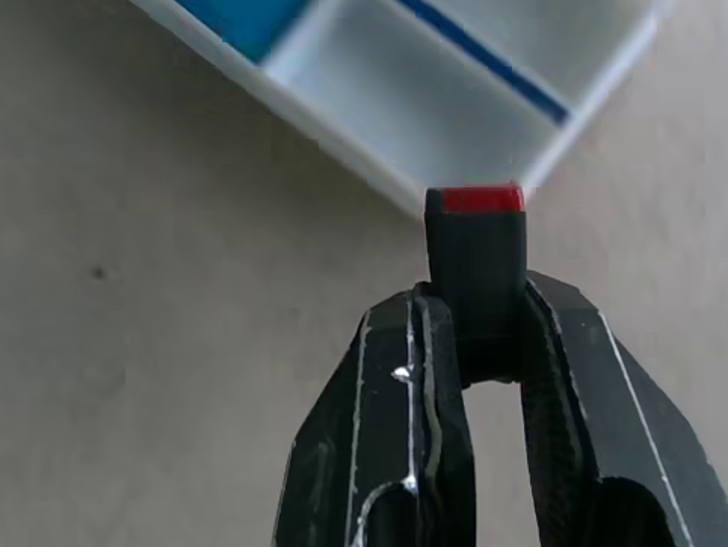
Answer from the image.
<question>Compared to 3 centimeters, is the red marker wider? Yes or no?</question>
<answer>No</answer>
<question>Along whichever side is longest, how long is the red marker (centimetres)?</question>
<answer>2.9</answer>
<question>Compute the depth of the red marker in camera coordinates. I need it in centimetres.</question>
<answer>8.7</answer>
